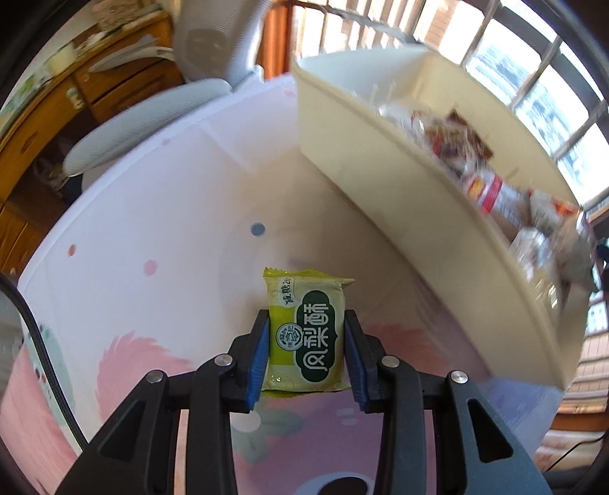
How far from the yellow-green pineapple cake packet at column 306, row 331 is the floral worktop at column 160, row 213? Roughly is fine.
About 15 cm.
Please determine whether the floral worktop at column 160, row 213 is closer to the camera than the yellow-green pineapple cake packet at column 306, row 331.
No.
Looking at this photo, what's the depth of the white plastic bin at column 385, row 190? Roughly is fine.
Roughly 14 cm from the viewpoint.
is pixel column 376, row 435 further away than 6.8 cm from cam
Yes.
Determine whether pixel column 306, row 412 or pixel column 441, row 154 is closer to the camera.
Closer: pixel column 306, row 412
Is pixel column 416, row 178 at less than 5 cm from the camera?
No.
From pixel column 306, row 412, how far is pixel column 376, row 435? Roughly is fine.
Somewhere around 6 cm.
Is pixel column 227, row 317 nearer the camera than pixel column 278, row 58, or is it the reverse?
Pixel column 227, row 317 sits closer.
